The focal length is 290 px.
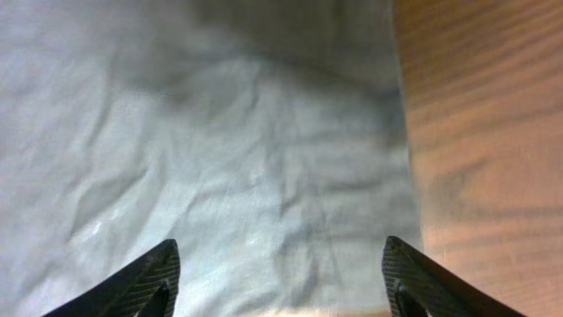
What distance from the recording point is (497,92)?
0.124 metres

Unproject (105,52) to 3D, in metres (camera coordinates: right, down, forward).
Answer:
(-0.074, -0.045, 0.121)

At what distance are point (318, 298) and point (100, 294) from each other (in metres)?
0.155

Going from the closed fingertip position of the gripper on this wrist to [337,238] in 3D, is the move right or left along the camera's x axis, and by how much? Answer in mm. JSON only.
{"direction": "right", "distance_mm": 34}

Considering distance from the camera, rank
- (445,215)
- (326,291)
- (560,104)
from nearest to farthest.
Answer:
(560,104), (445,215), (326,291)

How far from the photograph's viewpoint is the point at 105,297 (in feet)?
0.203

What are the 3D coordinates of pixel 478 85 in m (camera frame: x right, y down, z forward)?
(0.087, -0.031, 0.123)

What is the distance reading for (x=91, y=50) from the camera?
0.120 metres

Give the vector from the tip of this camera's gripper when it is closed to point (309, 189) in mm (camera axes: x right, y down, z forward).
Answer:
(16, -18, 55)

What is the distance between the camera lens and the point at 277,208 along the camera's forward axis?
0.155 metres

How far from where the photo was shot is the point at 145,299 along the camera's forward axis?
7.7 cm

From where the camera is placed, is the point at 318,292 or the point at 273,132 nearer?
the point at 273,132

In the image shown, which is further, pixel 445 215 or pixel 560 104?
pixel 445 215

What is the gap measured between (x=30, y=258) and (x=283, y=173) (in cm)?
17.2

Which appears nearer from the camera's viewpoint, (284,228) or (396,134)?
(396,134)

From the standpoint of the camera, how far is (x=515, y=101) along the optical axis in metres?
0.126

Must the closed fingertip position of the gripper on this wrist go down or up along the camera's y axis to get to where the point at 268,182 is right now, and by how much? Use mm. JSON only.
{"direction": "up", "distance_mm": 22}

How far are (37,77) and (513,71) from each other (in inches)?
8.16

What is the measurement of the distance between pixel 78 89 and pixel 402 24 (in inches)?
5.61

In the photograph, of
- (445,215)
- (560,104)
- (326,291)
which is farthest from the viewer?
(326,291)

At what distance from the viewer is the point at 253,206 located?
0.155m

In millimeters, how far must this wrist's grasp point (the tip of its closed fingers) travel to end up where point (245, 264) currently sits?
89

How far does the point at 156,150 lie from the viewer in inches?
5.56

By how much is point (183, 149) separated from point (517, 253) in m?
0.198

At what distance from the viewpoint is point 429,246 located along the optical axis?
0.542 ft

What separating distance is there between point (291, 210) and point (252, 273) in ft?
0.178

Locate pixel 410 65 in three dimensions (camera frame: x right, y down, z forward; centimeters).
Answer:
(5.6, -3.9, 12.0)
